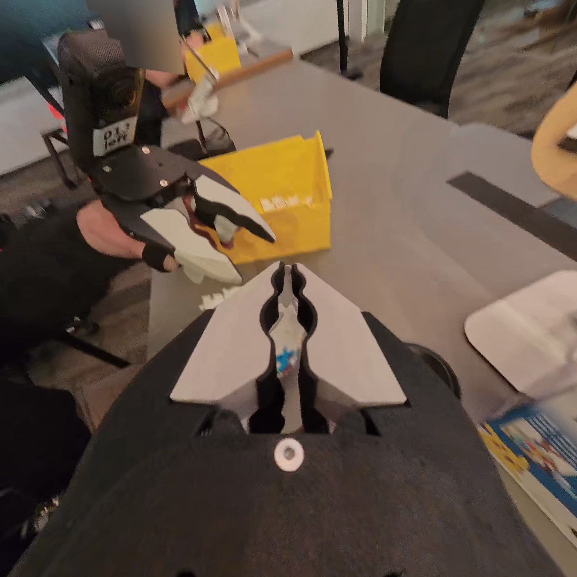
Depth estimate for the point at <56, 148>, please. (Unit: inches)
134.9 inches or so.
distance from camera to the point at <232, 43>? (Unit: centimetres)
Close to 125.5 centimetres.
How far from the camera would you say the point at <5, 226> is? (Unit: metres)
Around 2.272 metres.
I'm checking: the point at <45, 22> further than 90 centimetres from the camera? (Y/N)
Y
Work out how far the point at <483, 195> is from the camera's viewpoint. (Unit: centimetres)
39.7 centimetres, roughly.
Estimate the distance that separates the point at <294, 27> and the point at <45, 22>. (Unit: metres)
Close to 2.978 metres.
